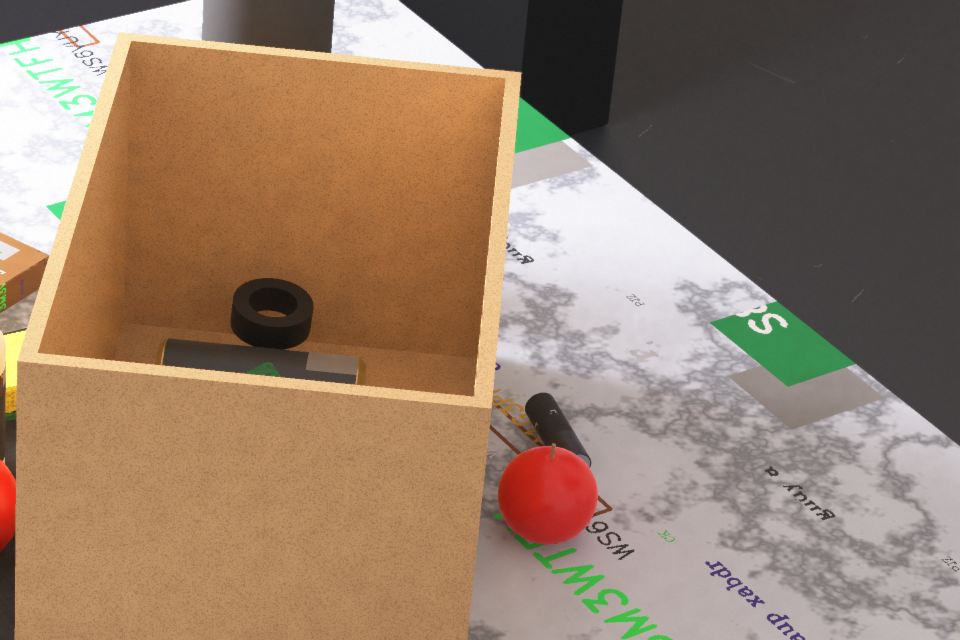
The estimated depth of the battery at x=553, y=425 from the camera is 213 centimeters.
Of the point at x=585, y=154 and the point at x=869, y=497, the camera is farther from the point at x=585, y=154.
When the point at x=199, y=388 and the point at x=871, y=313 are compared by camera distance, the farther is the point at x=871, y=313.
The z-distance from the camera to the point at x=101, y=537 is 185 centimeters.
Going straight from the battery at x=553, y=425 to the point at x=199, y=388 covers 39 centimeters.
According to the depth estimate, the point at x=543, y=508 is 202 centimeters from the camera.
